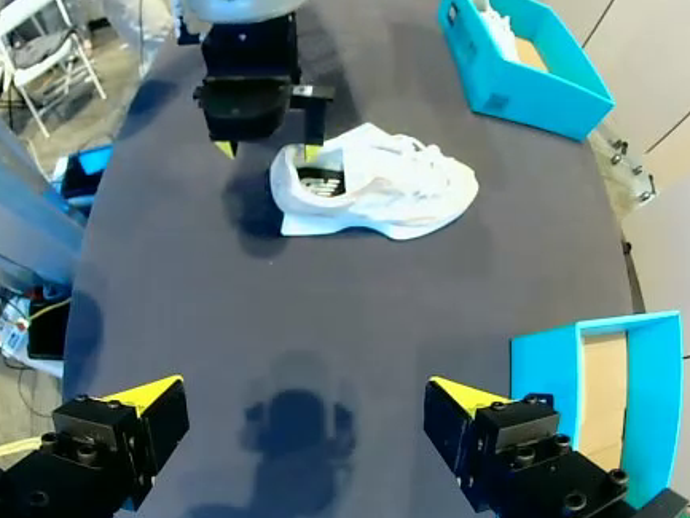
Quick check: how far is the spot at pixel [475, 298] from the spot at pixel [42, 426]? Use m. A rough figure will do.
1.68
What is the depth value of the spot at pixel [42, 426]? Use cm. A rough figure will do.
86
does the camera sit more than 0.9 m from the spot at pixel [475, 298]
no
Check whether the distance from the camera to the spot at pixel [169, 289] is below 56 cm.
yes
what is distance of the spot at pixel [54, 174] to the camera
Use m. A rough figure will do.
0.86
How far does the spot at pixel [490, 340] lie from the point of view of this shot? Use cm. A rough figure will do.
43
